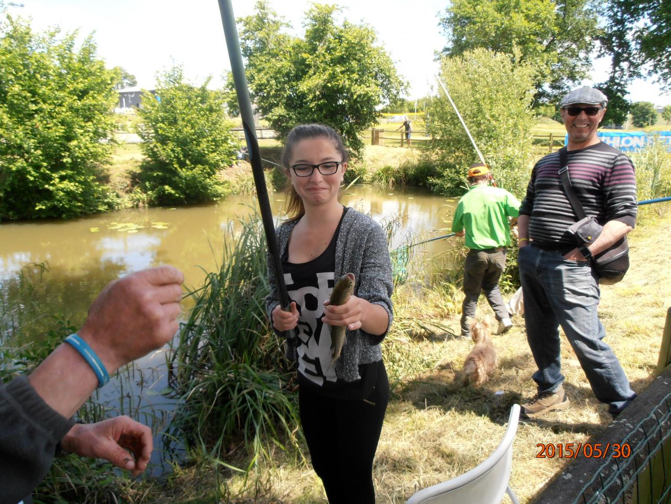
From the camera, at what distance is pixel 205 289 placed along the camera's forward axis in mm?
3916

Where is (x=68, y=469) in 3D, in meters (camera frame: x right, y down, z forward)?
(-1.67, 1.36, 2.70)

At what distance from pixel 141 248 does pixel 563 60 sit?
3116cm

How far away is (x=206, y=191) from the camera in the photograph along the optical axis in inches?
659

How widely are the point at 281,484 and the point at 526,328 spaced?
6.27ft

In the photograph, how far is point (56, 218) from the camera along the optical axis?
14625 mm

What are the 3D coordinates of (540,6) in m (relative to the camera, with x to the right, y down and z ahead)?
(13.18, -15.78, 27.56)

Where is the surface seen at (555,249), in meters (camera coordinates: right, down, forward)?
(1.32, -0.01, 2.57)

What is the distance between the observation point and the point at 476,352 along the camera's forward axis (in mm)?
3594

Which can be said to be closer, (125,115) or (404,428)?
(404,428)

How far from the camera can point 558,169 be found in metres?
2.57

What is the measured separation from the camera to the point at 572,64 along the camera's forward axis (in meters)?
30.4

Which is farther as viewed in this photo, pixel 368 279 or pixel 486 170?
pixel 486 170

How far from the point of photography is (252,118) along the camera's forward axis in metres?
1.12

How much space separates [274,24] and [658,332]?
23624mm

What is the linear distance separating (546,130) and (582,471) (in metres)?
40.6

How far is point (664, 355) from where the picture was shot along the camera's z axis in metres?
2.48

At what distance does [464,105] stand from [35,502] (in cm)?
1659

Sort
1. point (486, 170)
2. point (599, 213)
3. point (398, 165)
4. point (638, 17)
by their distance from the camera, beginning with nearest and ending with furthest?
point (599, 213)
point (486, 170)
point (398, 165)
point (638, 17)

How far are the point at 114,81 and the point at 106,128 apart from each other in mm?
1753

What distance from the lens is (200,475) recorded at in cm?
294

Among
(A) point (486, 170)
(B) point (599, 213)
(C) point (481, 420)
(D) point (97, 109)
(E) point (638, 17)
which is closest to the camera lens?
(B) point (599, 213)

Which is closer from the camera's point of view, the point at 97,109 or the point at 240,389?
the point at 240,389
